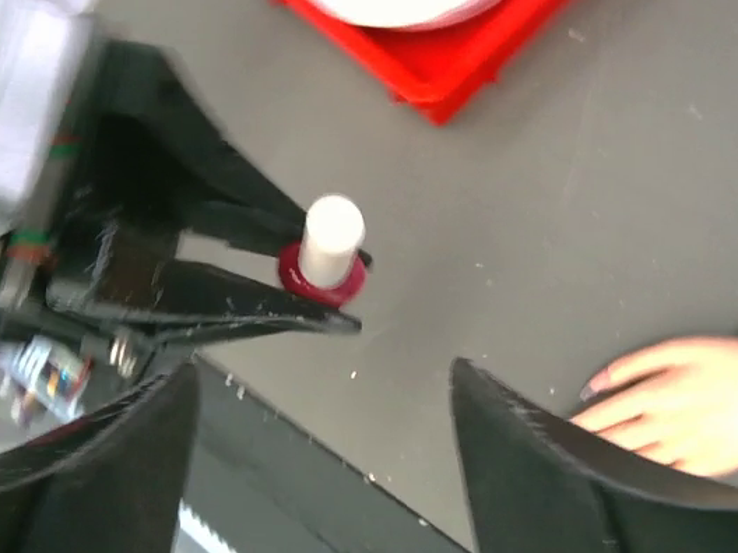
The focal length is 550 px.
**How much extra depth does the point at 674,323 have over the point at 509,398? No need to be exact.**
28 cm

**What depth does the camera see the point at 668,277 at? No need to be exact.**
41 cm

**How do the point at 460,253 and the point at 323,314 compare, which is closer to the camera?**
The point at 323,314

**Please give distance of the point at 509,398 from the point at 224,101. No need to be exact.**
51 cm

